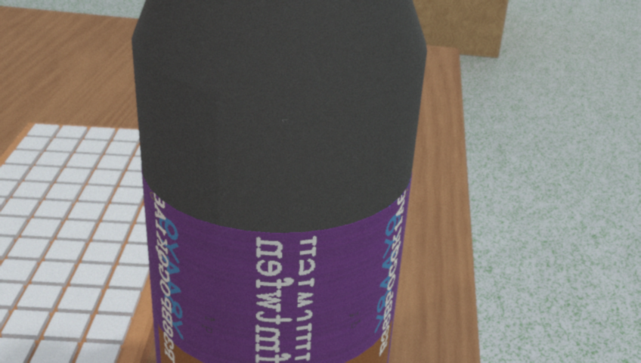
> Need depth of the point at [449, 246] from the camera.
447 millimetres.
> What's the straight distance from the point at [58, 201] over to the point at [449, 246]?
227 millimetres.
> Which is the closer of the two, the point at [58, 201] or the point at [419, 0]?
The point at [58, 201].
> What's the distance to the point at [363, 310] from the camera position?
209 millimetres.
> What's the camera depth reading for the point at [564, 229]?
1822 millimetres.
> Find the real distance, not the image one, between the point at [28, 258] and the point at [419, 0].
2487 millimetres.
> what is distance of the point at [147, 319] to the camera
358 millimetres.
